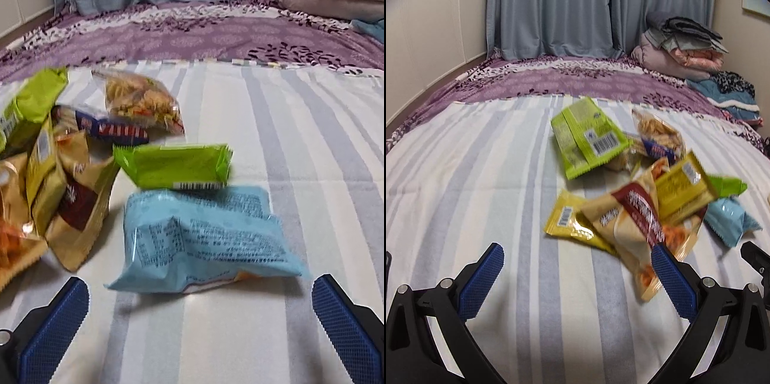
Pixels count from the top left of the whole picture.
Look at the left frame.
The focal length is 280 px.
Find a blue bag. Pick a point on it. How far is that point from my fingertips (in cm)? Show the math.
Where the fingertips would meet: at (202, 275), depth ≈ 12.9 cm
Blue bag: at (205, 240), depth ≈ 13.4 cm
Ahead = object depth − fingertip depth = 13.4 − 12.9 = 0.5 cm
Right of the fingertips ≈ 0.2 cm
Down from the fingertips ≈ -1.7 cm
Total distance = √(ahead² + right² + down²) = √(0.5² + 0.2² + (-1.7)²) = 1.8 cm
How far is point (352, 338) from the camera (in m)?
0.07
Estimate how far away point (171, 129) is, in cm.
25.1
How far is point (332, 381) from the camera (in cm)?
10.8
